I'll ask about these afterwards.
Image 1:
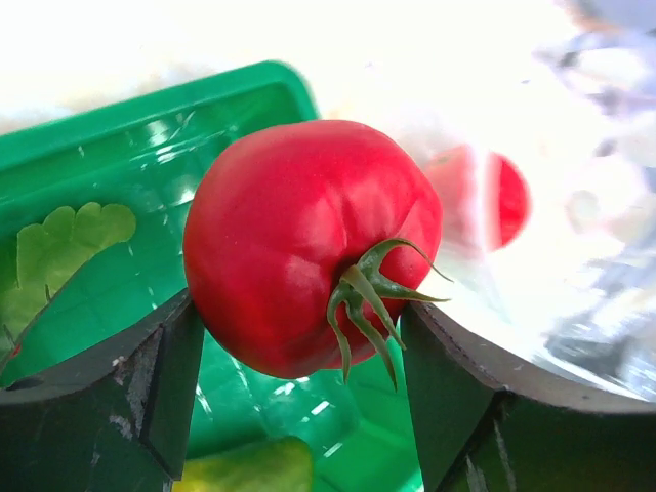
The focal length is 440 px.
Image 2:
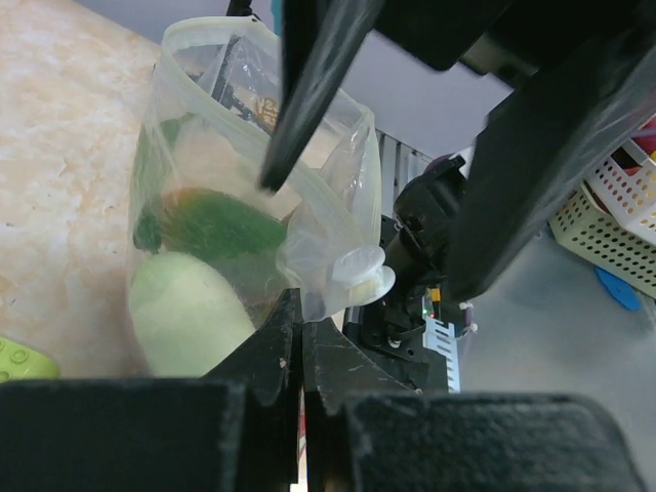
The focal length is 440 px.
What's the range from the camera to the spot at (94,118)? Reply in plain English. Close to 46.2 cm.
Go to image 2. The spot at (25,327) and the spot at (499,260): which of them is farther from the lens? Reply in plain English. The spot at (25,327), it's more distant.
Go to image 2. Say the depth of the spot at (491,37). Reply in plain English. The depth is 14.6 cm.
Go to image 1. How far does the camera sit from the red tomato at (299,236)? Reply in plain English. Maybe 10.8 cm.
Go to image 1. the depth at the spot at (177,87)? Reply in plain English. Looks like 18.6 cm.
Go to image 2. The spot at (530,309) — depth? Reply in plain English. The camera is 60.2 cm from the spot at (530,309).
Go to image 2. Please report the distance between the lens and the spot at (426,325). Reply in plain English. Estimated at 49.1 cm.
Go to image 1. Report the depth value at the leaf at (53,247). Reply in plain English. The camera is 19.2 cm from the leaf at (53,247).
